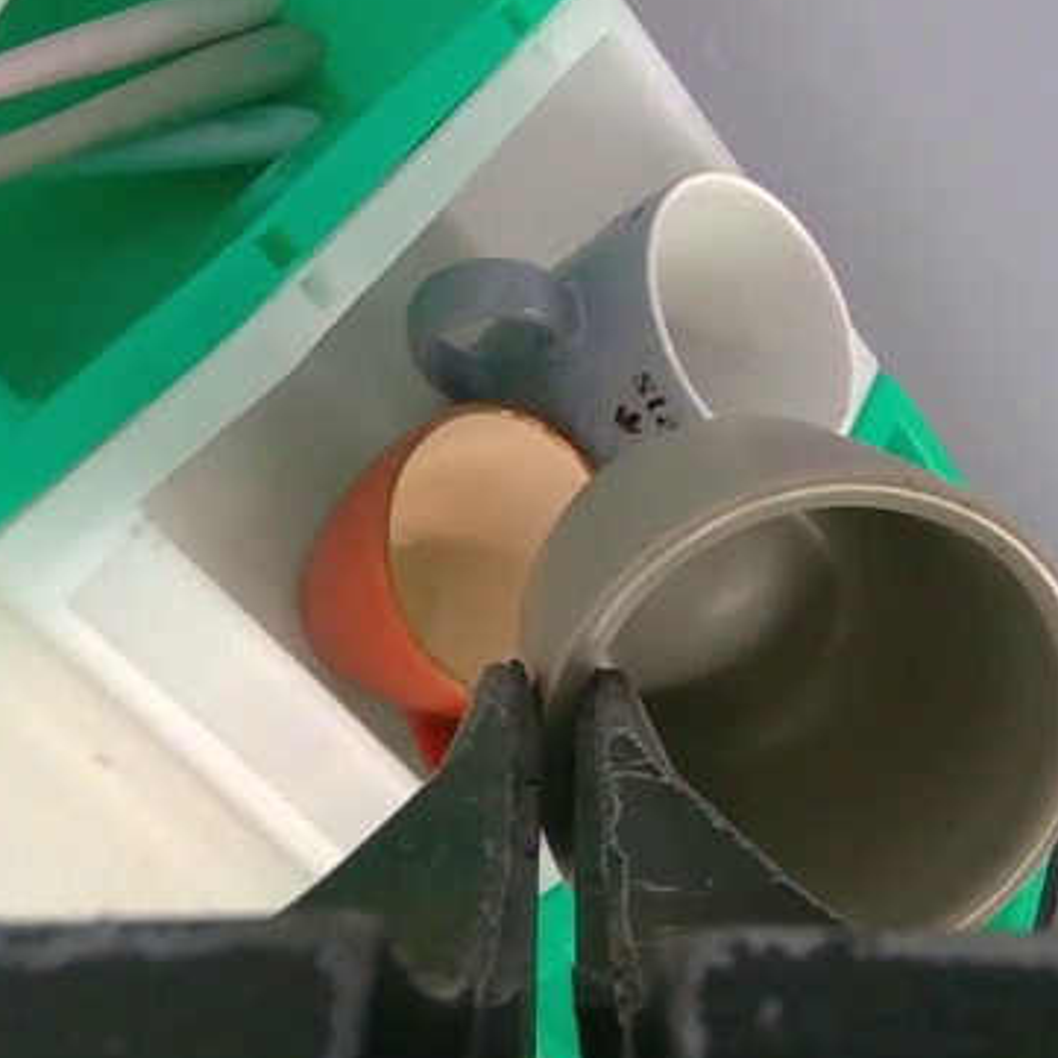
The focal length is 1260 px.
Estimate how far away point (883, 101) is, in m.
0.44
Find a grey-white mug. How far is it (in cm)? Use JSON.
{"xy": [628, 341], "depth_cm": 26.0}
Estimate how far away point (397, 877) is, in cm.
8.6
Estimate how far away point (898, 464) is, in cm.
13.9
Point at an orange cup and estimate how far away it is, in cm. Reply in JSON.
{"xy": [446, 511], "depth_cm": 25.2}
